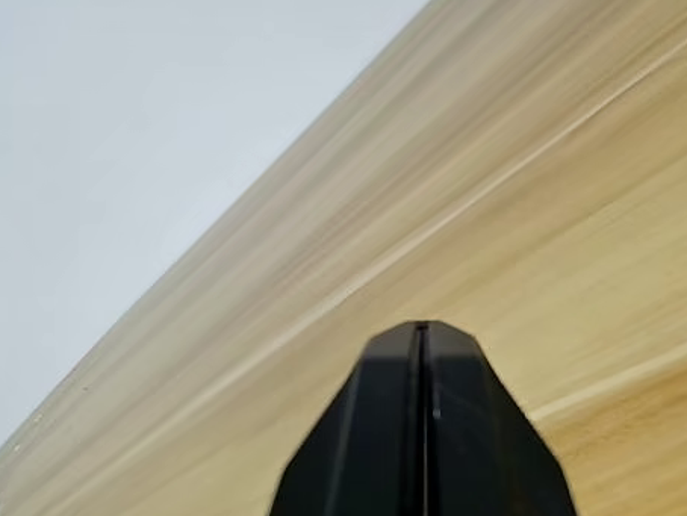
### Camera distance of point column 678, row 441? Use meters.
0.089 m

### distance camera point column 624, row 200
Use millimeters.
148 mm

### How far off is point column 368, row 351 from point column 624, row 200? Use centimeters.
11.9 cm

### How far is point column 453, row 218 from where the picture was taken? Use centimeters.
21.7 cm

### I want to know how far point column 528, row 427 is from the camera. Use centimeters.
6.4 cm

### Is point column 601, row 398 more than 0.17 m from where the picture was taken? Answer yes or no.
No

